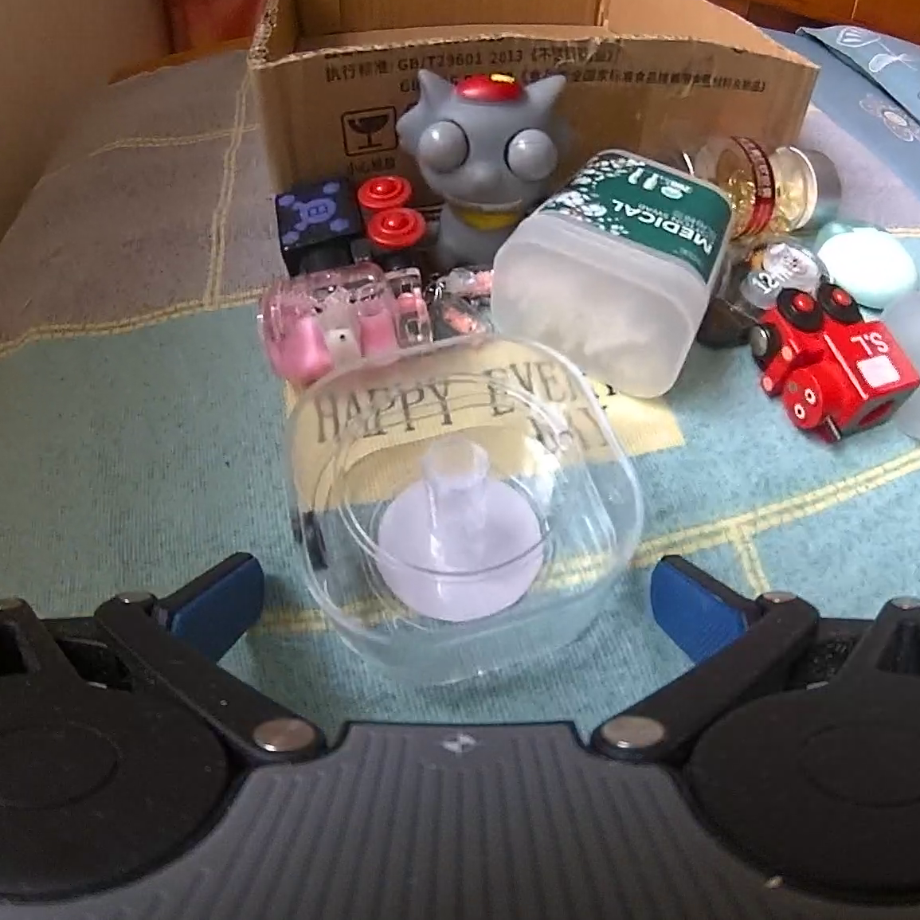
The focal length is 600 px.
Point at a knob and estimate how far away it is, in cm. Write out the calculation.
Pixel: (458, 522)
Edges: (399, 494), (528, 589)
Size in pixels = √((528 − 399)² + (589 − 494)²) = 160 px
Actual size ≈ 4.4 cm
Depth = focal length × actual size ÷ size in pixels = 600 × 4.4 ÷ 160 = 16.5 cm
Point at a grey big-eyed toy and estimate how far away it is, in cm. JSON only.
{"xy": [490, 172], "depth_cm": 17.7}
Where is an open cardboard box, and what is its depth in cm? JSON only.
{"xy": [638, 97], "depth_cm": 20.9}
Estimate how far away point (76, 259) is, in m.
0.224
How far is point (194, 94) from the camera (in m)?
0.324
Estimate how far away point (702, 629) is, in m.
0.110
